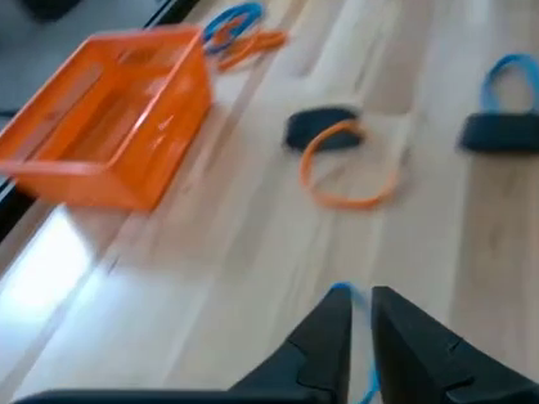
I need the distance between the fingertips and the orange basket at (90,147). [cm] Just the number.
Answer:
31.9
